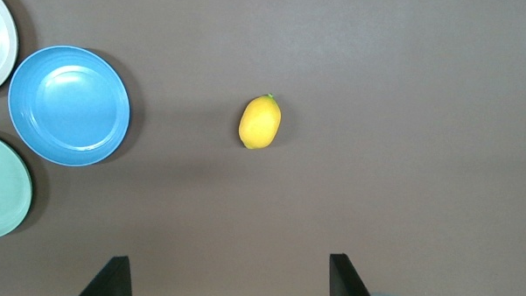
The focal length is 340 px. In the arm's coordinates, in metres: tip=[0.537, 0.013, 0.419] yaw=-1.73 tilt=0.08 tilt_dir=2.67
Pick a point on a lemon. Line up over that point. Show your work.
Lemon: at (260, 122)
Going straight down, the gripper lands at: (249, 129)
Error right in the picture ≈ 0.017 m
Error up in the picture ≈ 0.013 m
Picture right, in the arm's axes = (cos(yaw), sin(yaw)) = (cos(-1.73), sin(-1.73)) = (-0.159, -0.987)
Picture up, in the arm's axes = (-sin(yaw), cos(yaw)) = (0.987, -0.159)
Move = error right * picture right + error up * picture up = 0.017 * (-0.159, -0.987) + 0.013 * (0.987, -0.159) = (0.010, -0.019) m
New position = tip + move = (0.537, 0.013) + (0.010, -0.019) = (0.547, -0.006) m
Length of the move = sqrt(0.010^2 + (-0.019)^2) = 0.021 m
Lined up to begin with (within 0.02 m)? 0.021 >= 0.02, so no
